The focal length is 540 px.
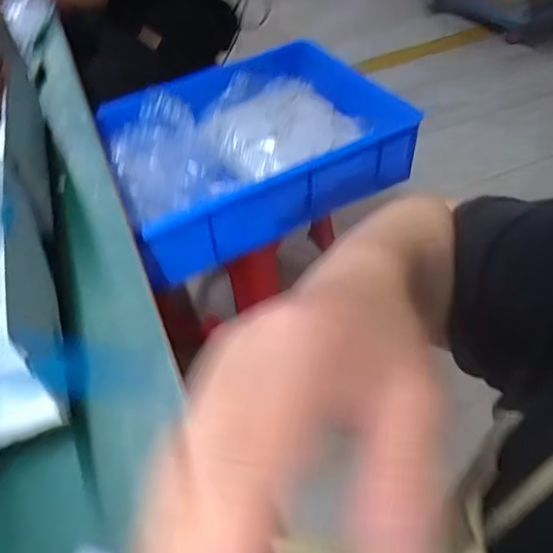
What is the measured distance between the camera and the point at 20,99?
0.709 m

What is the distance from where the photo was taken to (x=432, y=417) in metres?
0.153

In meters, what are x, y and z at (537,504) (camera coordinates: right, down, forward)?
(0.111, 0.097, 0.251)

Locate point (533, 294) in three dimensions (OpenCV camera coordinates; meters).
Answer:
(0.129, 0.008, 0.283)

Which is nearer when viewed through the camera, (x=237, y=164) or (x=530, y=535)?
(x=530, y=535)

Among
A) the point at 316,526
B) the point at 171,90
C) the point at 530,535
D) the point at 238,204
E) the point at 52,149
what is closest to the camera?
the point at 316,526

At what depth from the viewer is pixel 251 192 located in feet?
2.747

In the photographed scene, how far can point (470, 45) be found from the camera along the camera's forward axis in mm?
1923

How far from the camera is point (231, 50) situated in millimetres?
1324

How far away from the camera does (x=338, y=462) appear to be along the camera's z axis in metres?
0.134

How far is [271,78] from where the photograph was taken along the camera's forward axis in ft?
3.541

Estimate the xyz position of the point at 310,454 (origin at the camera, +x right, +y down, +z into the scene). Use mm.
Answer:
(8, 42, 134)

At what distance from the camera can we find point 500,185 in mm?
1700

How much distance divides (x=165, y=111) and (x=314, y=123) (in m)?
0.275

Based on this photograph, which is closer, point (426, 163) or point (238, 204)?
point (238, 204)

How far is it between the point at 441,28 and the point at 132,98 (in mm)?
2134

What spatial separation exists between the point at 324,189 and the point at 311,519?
0.796 m

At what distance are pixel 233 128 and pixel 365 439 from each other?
905 millimetres

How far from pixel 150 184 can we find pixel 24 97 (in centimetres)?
24.0

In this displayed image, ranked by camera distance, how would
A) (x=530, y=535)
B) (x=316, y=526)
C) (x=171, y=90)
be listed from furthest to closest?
(x=171, y=90), (x=530, y=535), (x=316, y=526)

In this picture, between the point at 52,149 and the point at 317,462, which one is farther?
the point at 52,149

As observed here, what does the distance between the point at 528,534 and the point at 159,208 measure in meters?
0.742

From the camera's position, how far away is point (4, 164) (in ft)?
1.502
